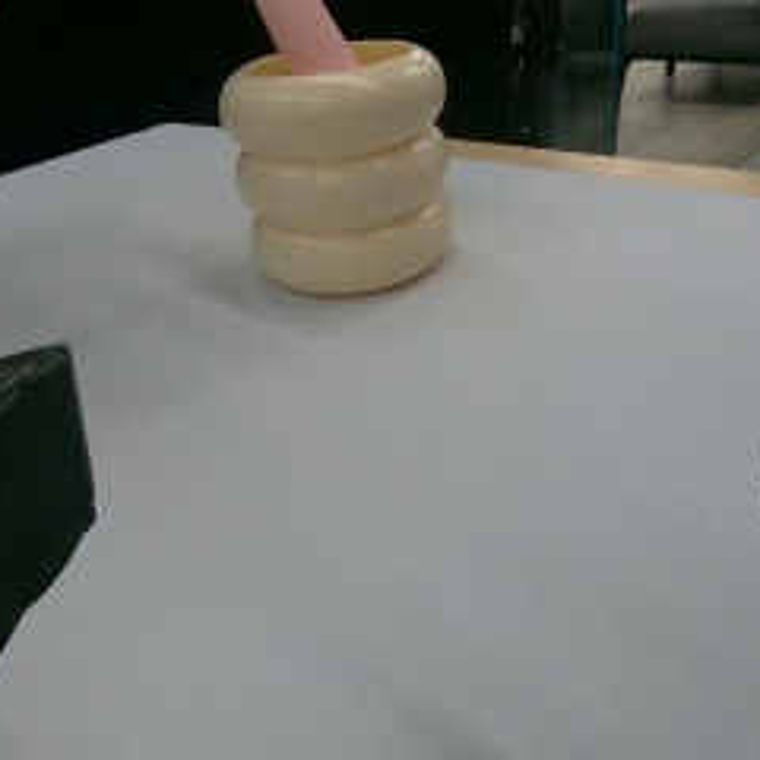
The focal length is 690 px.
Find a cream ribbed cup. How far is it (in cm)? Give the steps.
Pixel: (343, 159)
Endpoints: (328, 73), (365, 288)
Apparent size = √((365 − 328)² + (288 − 73)²) = 218 px
Actual size ≈ 9.3 cm
Depth = focal length × actual size ÷ apparent size = 690 × 9.3 ÷ 218 = 29.4 cm
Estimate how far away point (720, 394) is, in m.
0.23
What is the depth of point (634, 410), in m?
0.23
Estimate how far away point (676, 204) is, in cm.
38.3
